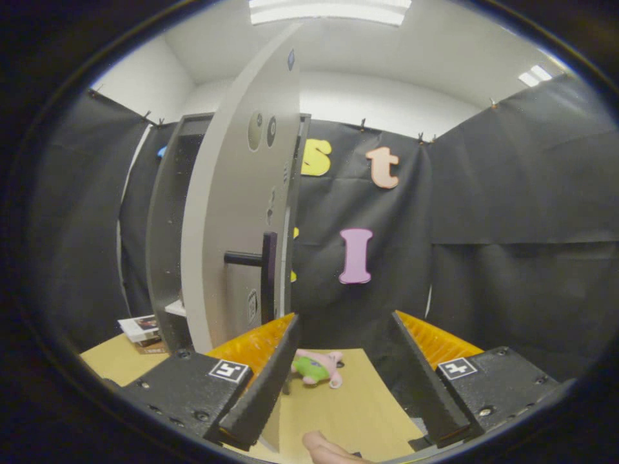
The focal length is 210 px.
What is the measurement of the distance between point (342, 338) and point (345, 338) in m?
0.019

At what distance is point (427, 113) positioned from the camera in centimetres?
113.5

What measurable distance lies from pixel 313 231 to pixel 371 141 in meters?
0.688

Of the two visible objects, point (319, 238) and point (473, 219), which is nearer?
point (473, 219)

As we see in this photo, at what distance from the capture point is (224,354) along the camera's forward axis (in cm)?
9.1

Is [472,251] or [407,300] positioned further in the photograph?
[407,300]

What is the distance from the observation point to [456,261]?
2.576ft

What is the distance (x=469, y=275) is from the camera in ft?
2.254

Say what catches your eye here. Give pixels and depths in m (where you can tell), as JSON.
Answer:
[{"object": "black bar handle", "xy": [268, 270]}, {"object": "shoe cabinet", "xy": [166, 238], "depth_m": 0.508}]

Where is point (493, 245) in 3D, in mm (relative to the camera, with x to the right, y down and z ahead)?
(710, 61, 569)

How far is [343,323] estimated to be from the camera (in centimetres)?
103.3

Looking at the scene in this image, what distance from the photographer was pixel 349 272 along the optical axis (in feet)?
3.413

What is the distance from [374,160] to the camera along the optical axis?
1046 millimetres

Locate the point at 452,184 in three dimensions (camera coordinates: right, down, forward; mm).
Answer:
(700, -277, 823)

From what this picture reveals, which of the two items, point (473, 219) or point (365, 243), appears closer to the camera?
point (473, 219)

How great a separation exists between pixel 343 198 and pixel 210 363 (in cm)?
103.7

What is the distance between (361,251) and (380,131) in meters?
0.823

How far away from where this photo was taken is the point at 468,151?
683 millimetres
